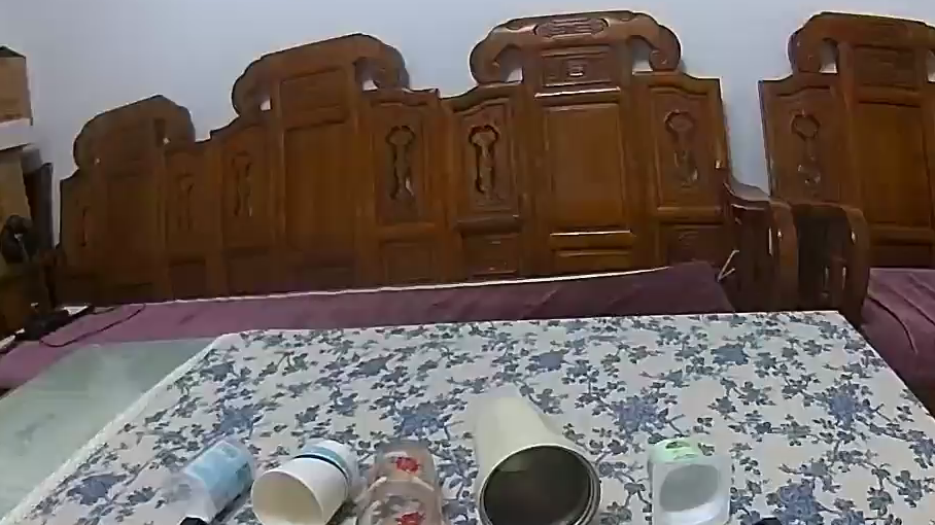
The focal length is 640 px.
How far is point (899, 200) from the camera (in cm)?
131.7
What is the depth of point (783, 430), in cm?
57.2
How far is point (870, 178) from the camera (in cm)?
133.0
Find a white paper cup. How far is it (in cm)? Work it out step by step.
Position in the image: (298, 494)
Edge pixels: (273, 466), (337, 510)
Apparent size = √((337 - 273)² + (510 - 466)²) = 78 px
True size ≈ 6.2 cm
Distance = focal length × true size / apparent size = 640 × 6.2 / 78 = 50.9 cm
